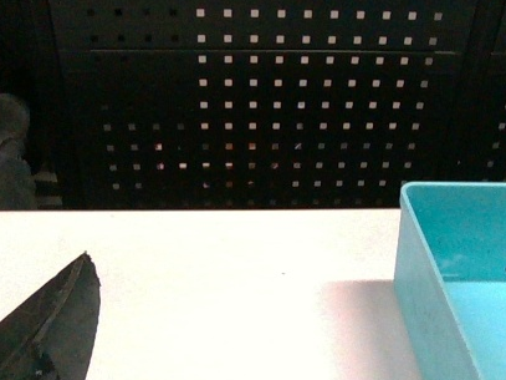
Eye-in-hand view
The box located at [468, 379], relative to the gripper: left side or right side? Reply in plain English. For alignment with the box located at [468, 379], the direction of travel is right.
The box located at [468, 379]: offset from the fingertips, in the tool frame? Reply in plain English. Using the gripper's own axes, the move from the fingertips to the box located at [468, 379] is 9.6 centimetres to the right, 15.6 centimetres down and 8.9 centimetres forward.
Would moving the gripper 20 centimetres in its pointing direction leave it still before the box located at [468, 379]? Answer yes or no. No.
